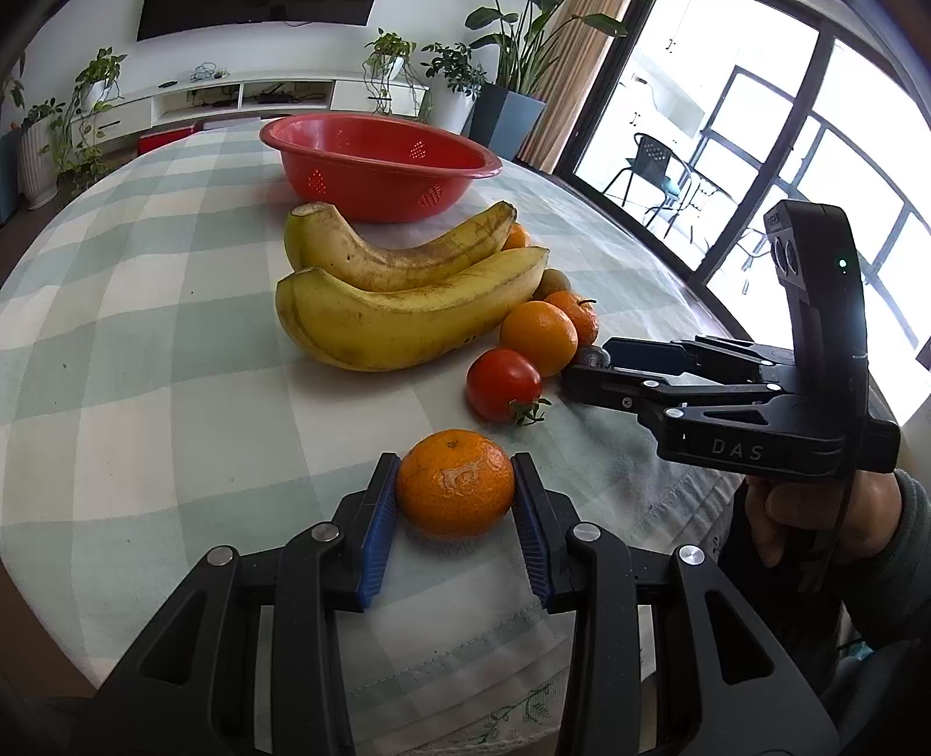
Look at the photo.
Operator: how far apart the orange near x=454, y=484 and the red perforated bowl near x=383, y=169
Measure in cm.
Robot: 17.2
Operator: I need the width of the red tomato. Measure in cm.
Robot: 3.2
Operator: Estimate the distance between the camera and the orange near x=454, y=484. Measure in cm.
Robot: 9.7
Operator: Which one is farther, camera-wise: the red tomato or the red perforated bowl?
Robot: red perforated bowl
